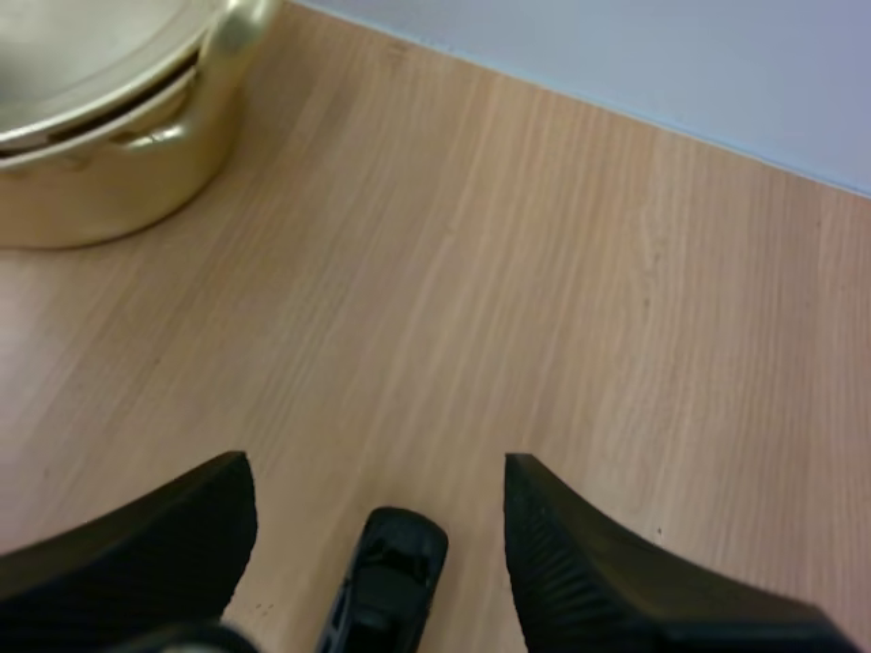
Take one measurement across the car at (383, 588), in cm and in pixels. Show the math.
Real size ≈ 2.6 cm
Opposite edges: (347, 575), (431, 605)
Size in the image = √((431 − 347)² + (605 − 575)²) = 89 px
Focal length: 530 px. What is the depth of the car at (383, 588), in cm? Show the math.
Depth = focal length × real size / size in the image = 530 × 2.6 / 89 = 15.5 cm
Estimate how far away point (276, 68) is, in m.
0.241
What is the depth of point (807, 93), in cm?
21.7
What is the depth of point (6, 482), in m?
0.168
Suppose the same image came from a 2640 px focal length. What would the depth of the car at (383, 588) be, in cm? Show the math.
Depth = focal length × real size / size in the image = 2640 × 2.6 / 89 = 77.1 cm
